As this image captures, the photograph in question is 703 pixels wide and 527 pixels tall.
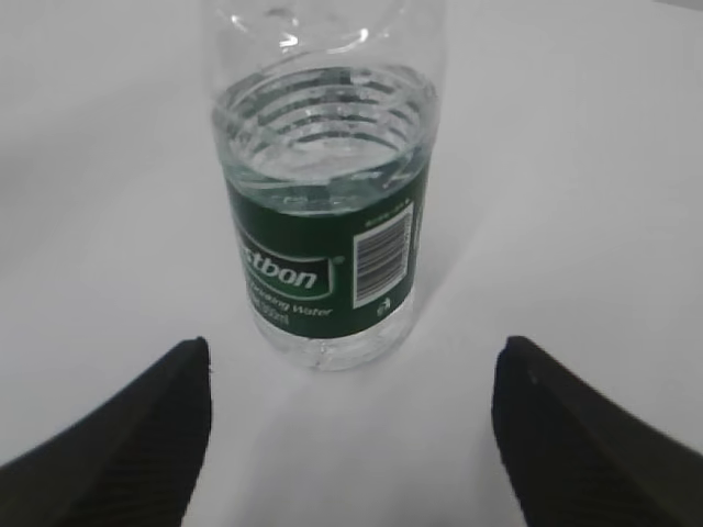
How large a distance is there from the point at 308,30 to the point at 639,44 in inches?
8.63

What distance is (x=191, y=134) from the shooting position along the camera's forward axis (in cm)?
28.9

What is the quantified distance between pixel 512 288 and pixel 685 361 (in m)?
0.062

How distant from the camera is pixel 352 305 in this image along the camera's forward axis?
15.4cm

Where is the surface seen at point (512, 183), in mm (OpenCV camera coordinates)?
(75, -28, 257)

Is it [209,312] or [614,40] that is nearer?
[209,312]

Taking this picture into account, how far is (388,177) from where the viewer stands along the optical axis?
0.419 feet

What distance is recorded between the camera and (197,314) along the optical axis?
0.206 meters

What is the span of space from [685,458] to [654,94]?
0.292m

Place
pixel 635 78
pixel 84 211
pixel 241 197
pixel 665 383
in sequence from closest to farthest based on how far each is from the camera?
1. pixel 241 197
2. pixel 665 383
3. pixel 84 211
4. pixel 635 78

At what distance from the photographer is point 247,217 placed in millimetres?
136

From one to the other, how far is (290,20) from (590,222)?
10.21 inches

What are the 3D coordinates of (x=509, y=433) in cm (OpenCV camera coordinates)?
(3.0, 3.6, 10.4)

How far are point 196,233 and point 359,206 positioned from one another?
0.427ft

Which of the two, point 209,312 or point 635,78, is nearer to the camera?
point 209,312

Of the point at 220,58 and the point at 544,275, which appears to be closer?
the point at 544,275

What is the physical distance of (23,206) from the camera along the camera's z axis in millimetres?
251

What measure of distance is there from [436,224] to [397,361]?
7.3cm

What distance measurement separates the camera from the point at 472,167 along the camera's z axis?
0.266m

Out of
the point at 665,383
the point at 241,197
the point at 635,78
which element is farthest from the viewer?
the point at 635,78

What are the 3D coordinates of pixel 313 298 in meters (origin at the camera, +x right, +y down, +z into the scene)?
(-0.011, 0.015, 0.150)

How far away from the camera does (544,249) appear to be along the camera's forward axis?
227mm

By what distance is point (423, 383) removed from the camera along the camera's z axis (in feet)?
0.603
